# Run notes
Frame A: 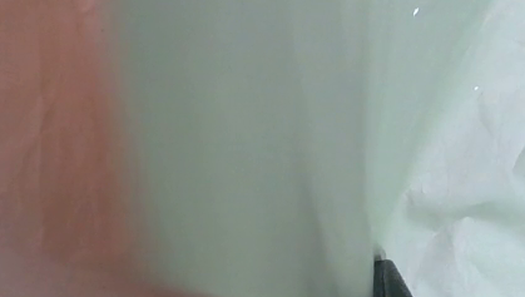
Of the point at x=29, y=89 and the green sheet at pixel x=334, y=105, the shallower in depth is the point at x=29, y=89.
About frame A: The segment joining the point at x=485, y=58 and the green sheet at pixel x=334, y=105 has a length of 5.1 cm.
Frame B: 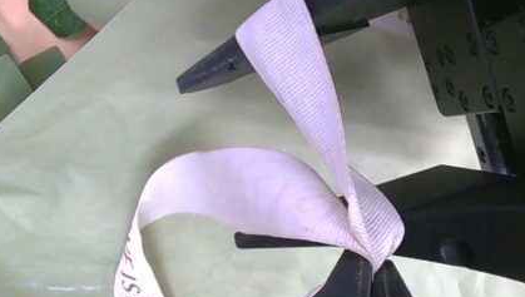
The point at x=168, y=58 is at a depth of 20.5 cm.
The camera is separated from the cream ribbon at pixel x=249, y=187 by 17.5 cm.
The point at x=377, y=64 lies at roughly 21.4 cm from the camera.
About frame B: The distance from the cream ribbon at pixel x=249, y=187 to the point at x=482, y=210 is 7.9 cm.
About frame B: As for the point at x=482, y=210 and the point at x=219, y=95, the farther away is the point at x=219, y=95.
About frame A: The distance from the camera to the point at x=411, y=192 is 14.8 cm.
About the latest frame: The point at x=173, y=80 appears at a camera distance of 21.0 cm.
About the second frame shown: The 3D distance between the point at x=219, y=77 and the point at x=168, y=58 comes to 4.5 cm.
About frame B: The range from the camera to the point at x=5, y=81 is 24.9 cm.
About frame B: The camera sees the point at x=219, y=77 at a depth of 16.6 cm.
